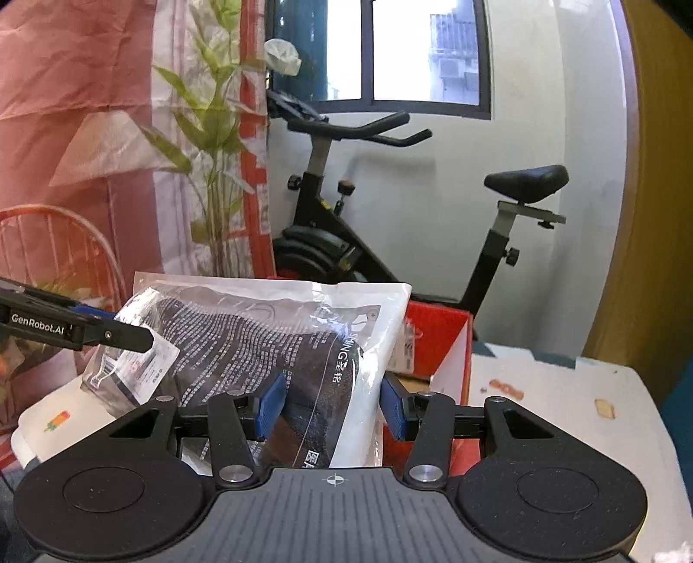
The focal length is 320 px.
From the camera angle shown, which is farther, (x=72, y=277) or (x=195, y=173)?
(x=195, y=173)

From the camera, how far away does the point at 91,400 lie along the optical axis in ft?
1.286

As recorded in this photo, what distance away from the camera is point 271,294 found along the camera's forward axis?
0.177 metres

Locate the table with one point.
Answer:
(563, 399)

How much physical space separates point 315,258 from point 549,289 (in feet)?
2.728

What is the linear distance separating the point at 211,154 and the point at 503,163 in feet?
3.064

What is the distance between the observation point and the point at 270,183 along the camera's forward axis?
1.296 meters

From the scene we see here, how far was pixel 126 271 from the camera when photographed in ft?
1.731

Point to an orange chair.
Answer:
(52, 251)

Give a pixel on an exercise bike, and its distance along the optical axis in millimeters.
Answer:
(352,240), 994 millimeters

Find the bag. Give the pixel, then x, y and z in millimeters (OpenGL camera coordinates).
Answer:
(260, 338), at (-37, -18, -165)

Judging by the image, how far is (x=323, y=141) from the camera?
90.1 cm

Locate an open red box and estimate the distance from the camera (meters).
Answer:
(441,338), 0.421 meters

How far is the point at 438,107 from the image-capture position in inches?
41.32

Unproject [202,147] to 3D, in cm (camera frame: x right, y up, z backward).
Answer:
(-29.1, 35.2, -63.2)

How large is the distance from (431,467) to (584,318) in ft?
2.612

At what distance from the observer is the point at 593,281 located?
0.572 m

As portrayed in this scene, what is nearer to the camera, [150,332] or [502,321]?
[150,332]

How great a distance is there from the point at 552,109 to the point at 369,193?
789mm

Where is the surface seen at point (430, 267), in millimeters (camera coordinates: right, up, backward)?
(380, 136, -1198)

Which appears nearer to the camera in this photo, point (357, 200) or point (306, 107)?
point (306, 107)

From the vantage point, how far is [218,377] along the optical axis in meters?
0.161
